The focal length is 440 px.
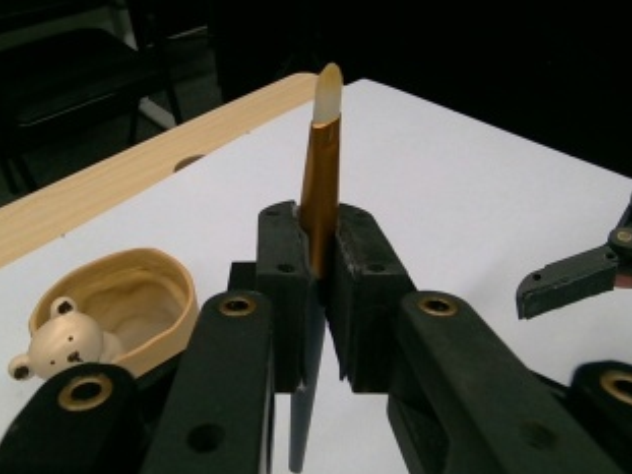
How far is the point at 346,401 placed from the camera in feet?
0.839

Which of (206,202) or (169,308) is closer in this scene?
(169,308)

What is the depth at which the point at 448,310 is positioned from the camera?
0.245 feet

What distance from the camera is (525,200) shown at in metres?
0.396

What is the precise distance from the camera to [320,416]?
0.248 metres

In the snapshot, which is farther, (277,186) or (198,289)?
(277,186)

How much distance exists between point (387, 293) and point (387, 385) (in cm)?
1.9

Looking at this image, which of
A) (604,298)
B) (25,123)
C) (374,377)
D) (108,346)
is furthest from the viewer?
(25,123)

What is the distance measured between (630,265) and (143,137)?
160.3cm

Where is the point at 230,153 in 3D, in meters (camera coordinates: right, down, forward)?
(-0.083, -0.080, 0.419)

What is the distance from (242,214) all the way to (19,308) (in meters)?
0.176

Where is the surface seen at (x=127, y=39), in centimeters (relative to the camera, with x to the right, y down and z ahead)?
(-66.5, -69.3, 150.0)

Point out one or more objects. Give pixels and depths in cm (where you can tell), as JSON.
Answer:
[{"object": "small bear", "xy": [59, 348], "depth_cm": 15.9}, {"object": "paintbrush", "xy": [322, 178]}]

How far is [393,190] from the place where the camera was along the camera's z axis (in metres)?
0.398

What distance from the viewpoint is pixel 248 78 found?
158.7 cm

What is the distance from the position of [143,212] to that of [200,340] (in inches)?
12.83

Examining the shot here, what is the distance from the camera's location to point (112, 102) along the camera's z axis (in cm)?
102.7

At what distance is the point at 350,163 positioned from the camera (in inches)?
16.67
